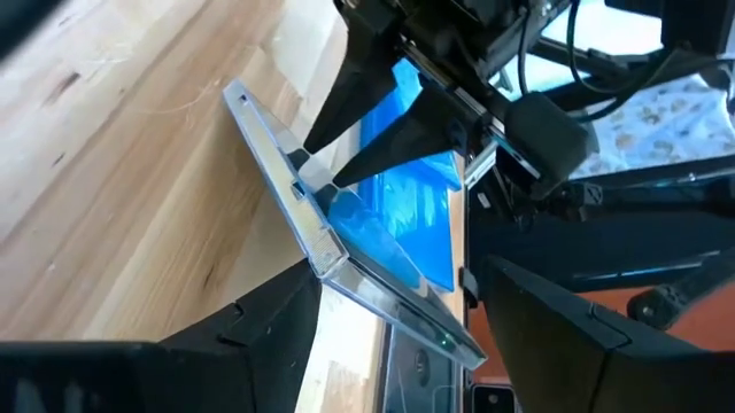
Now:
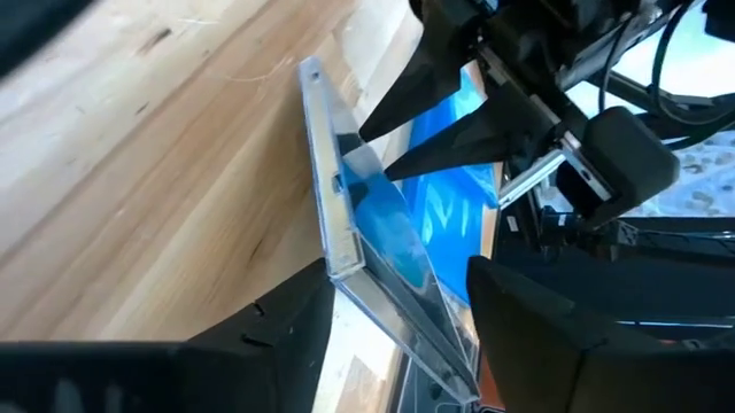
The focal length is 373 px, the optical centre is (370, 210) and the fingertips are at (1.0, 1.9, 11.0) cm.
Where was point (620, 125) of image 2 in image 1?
[535, 110]
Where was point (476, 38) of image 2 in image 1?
[400, 38]
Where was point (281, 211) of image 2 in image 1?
[231, 234]
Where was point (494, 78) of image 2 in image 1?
[423, 74]
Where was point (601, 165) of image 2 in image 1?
[524, 149]
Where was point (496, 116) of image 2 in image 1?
[426, 114]
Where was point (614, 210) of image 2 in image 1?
[548, 185]
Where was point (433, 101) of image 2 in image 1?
[372, 102]
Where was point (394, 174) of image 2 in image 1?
[344, 181]
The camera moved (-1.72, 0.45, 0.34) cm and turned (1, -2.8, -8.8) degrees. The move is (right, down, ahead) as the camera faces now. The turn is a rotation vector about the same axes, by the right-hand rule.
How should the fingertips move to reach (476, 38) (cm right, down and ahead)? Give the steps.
Match in image 1: (400, 38)
Lens distortion: small
With the camera's turn undone = (400, 38) rotated by (-1, 2.8, 8.8) degrees = (444, 53)
Parallax in x = 444 − 476 = -32 px
Pixels from centre = 444 − 370 = 74 px
Depth = (focal length × move right − pixels from centre × move ahead) / parallax = (373 × (-1.72) − 74 × 0.34) / (-32) = (-641.56 − 25.16) / (-32) = -666.72 / (-32) = 20.8 cm
Right of the camera = (x − centre x) × depth / focal length = (476 − 370) × 20.8 / 373 = 5.9 cm
Down from the camera = (y − centre y) × depth / focal length = (38 − 210) × 20.8 / 373 = -9.6 cm
From the fingertips = (right, down, depth) − fingertips = (5.9, -9.6, 20.8) − (1.0, 1.9, 11.0) = (4.9, -11.5, 9.8) cm
Is that point where the fingertips would close? no
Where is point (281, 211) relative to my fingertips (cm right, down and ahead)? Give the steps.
Match in image 1: (231, 234)
Lens distortion: small
With the camera's turn undone = (231, 234) rotated by (-1, 2.8, 8.8) degrees = (249, 220)
Parallax in x = 249 − 281 = -32 px
Pixels from centre = 249 − 370 = -121 px
Depth = (focal length × move right − pixels from centre × move ahead) / parallax = (373 × (-1.72) − (-121) × 0.34) / (-32) = (-641.56 − (-41.14)) / (-32) = -600.42 / (-32) = 18.8 cm
Right of the camera = (x − centre x) × depth / focal length = (281 − 370) × 18.8 / 373 = -4.5 cm
Down from the camera = (y − centre y) × depth / focal length = (211 − 210) × 18.8 / 373 = 0.1 cm
From the fingertips = (right, down, depth) − fingertips = (-4.5, 0.1, 18.8) − (1.0, 1.9, 11.0) = (-5.5, -1.8, 7.8) cm
Is that point where the fingertips would close? no
